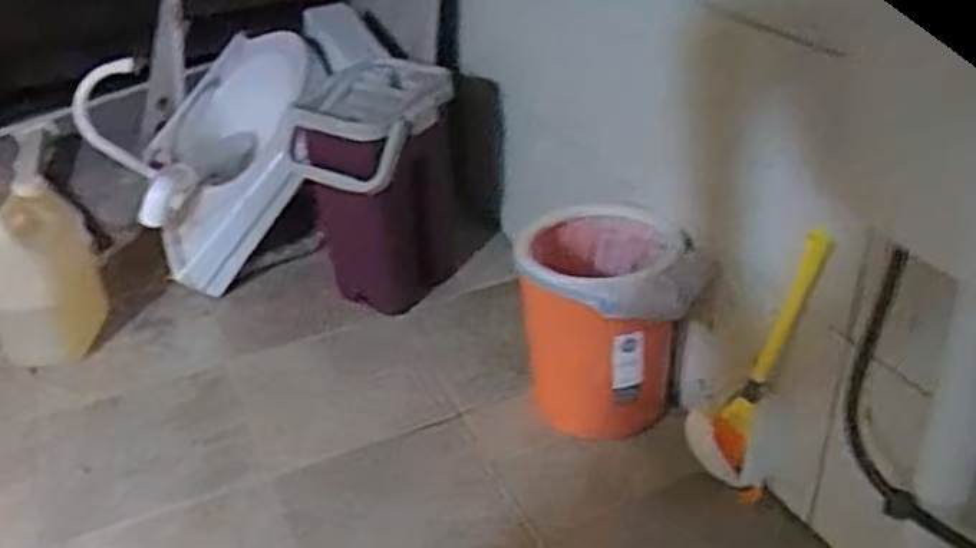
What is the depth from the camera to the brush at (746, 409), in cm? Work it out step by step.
Edges: (820, 227), (741, 501)
True size across the line of sight ≈ 35.1 cm
Size in pixels = √((820 − 741)² + (501 − 227)²) = 285 px
Focal length ≈ 900 px
Distance = focal length × true size ÷ size in pixels = 900 × 35.1 ÷ 285 = 110.8 cm
